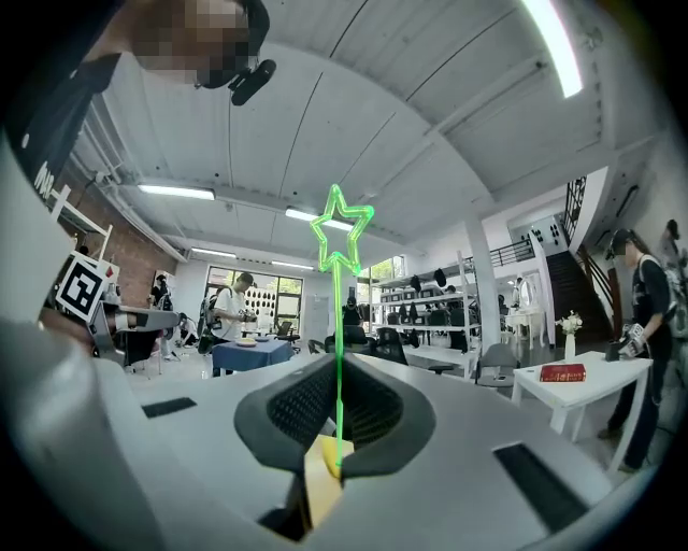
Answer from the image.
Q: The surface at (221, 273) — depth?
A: About 4.980 m.
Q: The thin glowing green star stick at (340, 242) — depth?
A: About 3.936 m.
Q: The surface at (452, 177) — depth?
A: About 1.737 m.
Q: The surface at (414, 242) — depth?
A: About 3.210 m.
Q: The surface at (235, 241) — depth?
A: About 3.669 m.
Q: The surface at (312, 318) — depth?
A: About 5.761 m.
